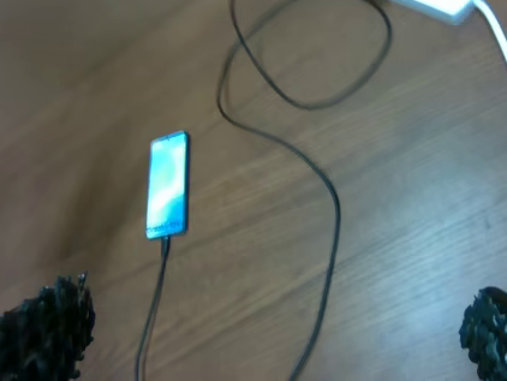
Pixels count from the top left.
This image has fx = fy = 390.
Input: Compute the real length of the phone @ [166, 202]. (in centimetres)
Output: About 16.0 centimeters.
